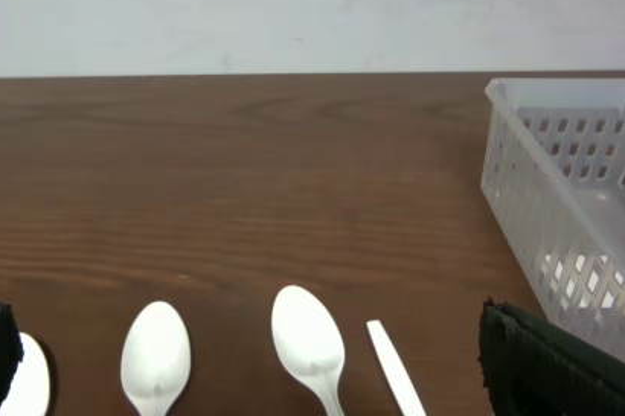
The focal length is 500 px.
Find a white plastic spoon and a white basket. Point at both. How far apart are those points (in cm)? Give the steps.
White plastic spoon: at (308, 343), depth ≈ 27.2 cm
White basket: at (607, 169), depth ≈ 38.4 cm
Offset across the image ≈ 26.5 cm
Depth offset = 38.4 - 27.2 = 11.2 cm
Straight-line distance = sqrt(offset across the image^2 + depth offset^2) = sqrt(26.5^2 + 11.2^2) = 28.8 cm
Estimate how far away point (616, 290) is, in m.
0.219
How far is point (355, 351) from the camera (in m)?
0.277
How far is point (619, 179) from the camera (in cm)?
38.0
